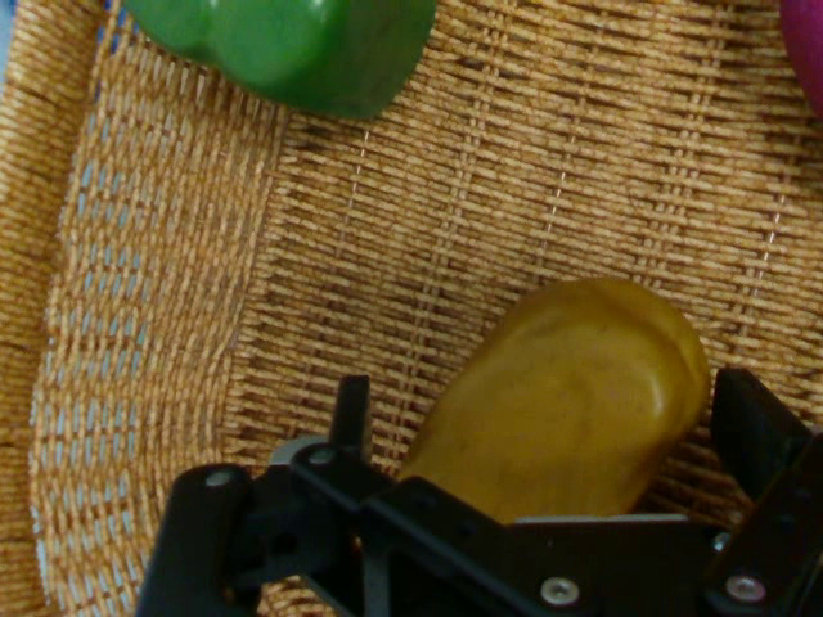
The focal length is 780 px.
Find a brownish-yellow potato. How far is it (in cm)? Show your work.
Position in the image: (563, 414)
Opposite edges: (480, 347), (653, 477)
Size in pixels = √((653 − 480)² + (477 − 347)²) = 216 px
Actual size ≈ 4.6 cm
Distance from the camera = focal length × actual size ÷ size in pixels = 780 × 4.6 ÷ 216 = 16.6 cm
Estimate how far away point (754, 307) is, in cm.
19.5
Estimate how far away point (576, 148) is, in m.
0.208
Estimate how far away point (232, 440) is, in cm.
23.3
